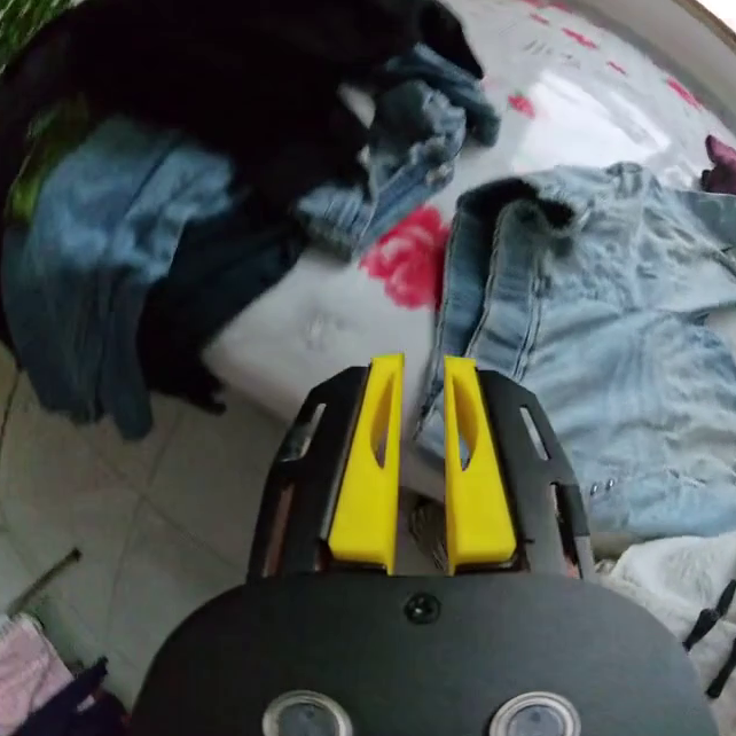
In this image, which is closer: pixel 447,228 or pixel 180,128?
pixel 180,128
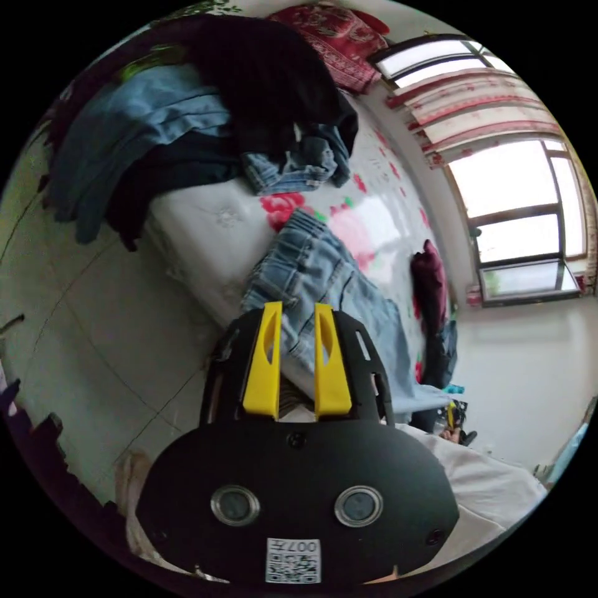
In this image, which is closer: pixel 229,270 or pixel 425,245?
pixel 229,270
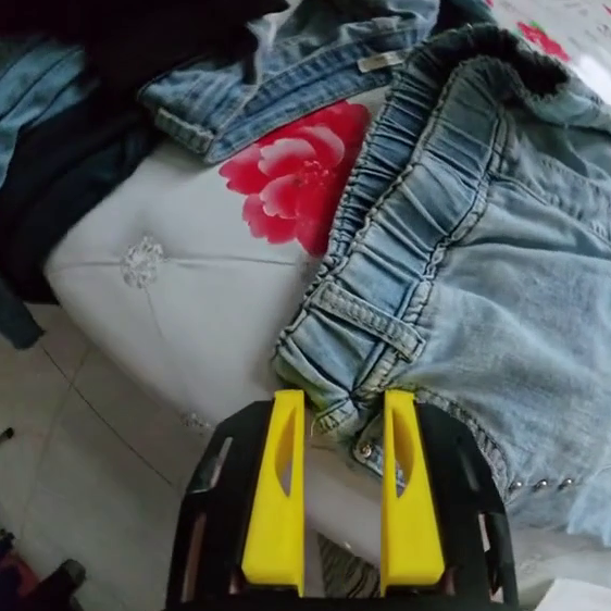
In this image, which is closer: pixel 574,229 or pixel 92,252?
pixel 574,229
